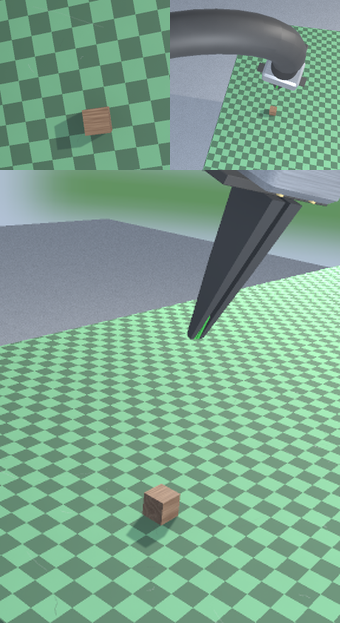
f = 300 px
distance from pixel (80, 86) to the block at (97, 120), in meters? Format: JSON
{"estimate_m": 0.04}
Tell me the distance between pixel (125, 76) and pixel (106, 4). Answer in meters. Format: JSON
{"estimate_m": 0.07}
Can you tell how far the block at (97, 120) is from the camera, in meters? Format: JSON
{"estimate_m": 0.25}
